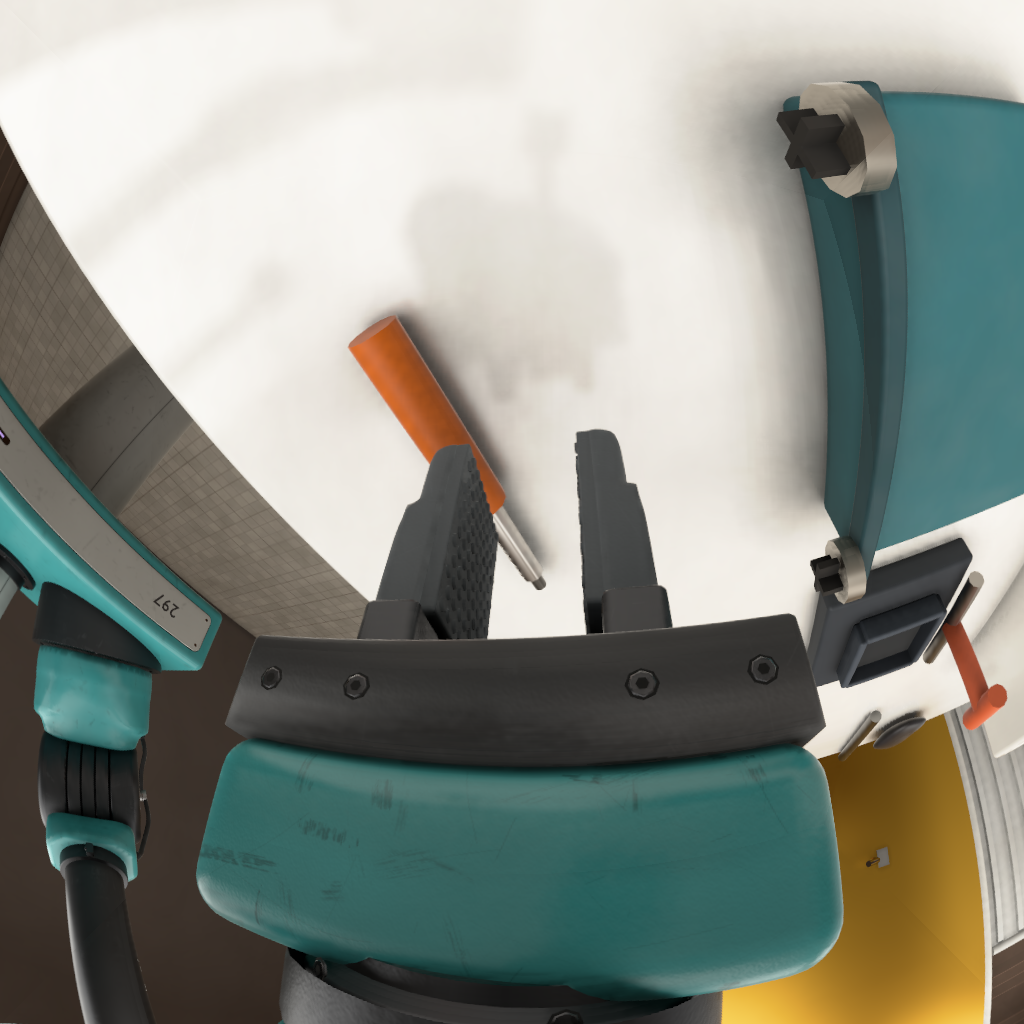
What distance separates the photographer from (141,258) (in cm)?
11.5

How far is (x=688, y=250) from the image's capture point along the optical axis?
115 mm

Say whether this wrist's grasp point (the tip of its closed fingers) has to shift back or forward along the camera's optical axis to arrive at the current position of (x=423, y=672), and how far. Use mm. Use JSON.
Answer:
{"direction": "back", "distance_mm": 65}

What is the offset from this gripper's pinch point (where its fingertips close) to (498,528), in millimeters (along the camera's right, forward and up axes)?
(-11, 54, -13)

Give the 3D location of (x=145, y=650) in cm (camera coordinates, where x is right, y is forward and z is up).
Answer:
(-41.3, 38.8, -15.6)

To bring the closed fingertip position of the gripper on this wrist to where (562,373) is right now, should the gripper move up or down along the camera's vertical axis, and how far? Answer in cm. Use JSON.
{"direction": "up", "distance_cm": 4.0}

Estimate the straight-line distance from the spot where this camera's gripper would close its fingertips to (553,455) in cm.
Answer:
4.7

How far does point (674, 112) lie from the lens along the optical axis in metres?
0.086

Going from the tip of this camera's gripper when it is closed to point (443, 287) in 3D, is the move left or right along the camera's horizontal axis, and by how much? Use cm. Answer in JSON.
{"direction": "left", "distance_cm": 2.7}

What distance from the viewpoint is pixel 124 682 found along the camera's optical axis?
353mm

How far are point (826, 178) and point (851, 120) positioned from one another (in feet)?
0.070

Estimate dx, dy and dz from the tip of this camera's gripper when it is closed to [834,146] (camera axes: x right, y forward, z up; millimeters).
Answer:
(58, -76, 66)

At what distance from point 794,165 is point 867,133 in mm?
21

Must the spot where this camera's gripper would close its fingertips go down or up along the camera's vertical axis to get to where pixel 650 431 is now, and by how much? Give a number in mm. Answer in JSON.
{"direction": "up", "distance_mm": 23}

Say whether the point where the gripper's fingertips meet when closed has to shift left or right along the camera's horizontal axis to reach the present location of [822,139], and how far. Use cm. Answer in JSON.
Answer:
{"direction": "right", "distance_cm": 5.4}

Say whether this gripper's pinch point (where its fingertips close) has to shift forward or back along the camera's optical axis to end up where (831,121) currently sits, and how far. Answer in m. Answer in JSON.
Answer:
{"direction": "back", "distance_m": 0.082}

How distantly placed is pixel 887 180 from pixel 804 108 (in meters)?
0.024

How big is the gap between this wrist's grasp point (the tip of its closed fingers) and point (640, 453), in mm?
61

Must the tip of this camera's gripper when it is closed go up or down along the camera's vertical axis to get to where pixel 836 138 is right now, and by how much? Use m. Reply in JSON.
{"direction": "up", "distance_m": 0.067}

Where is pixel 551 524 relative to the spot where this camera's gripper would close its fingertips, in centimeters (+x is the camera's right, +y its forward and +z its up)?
(1.1, 7.0, -1.2)
